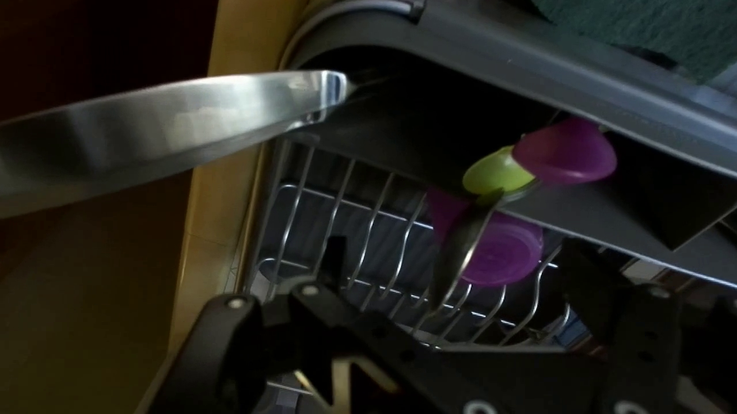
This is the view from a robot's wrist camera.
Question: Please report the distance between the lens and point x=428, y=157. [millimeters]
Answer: about 186 millimeters

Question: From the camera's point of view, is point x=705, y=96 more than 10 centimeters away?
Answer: yes

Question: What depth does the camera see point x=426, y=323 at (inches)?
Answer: about 17 inches

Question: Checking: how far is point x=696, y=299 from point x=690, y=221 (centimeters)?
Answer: about 15 centimeters

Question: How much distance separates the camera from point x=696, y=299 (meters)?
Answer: about 0.31 meters

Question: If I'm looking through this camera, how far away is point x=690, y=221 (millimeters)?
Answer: about 199 millimeters

